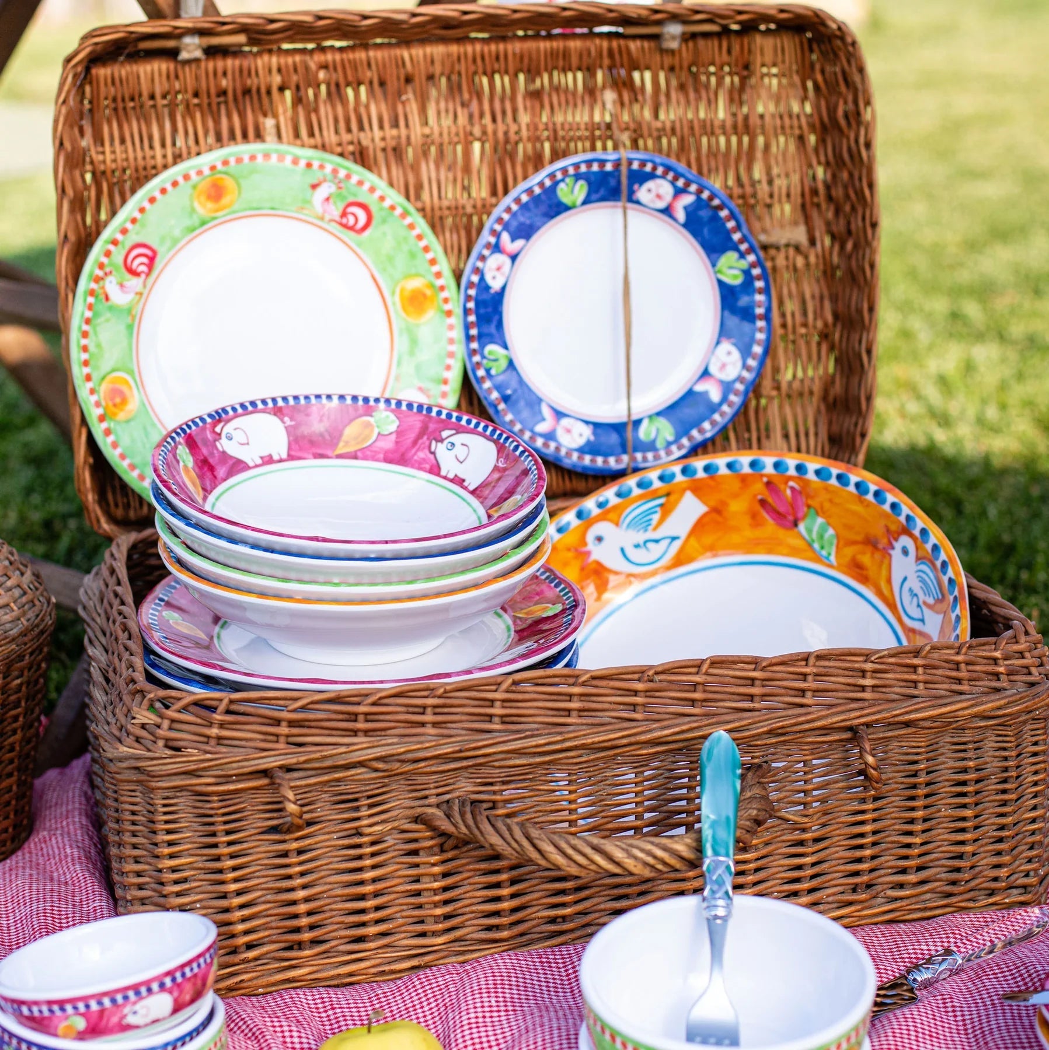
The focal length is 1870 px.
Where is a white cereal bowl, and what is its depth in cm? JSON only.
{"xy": [349, 589], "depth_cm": 99.7}
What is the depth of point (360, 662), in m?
1.061
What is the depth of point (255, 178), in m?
1.313
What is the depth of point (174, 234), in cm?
130.6
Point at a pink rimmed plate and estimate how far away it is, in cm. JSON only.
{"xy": [445, 661], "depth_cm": 107.7}
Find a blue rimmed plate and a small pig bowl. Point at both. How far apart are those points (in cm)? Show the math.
Blue rimmed plate: pixel (221, 686), depth: about 105.7 cm
Small pig bowl: pixel (348, 476), depth: about 116.0 cm
Difference across the image: about 13.6 cm
Depth difference = 116.0 - 105.7 = 10.3 cm
Straight-line distance = sqrt(difference across the image^2 + depth difference^2) = sqrt(13.6^2 + 10.3^2) = 17.1 cm
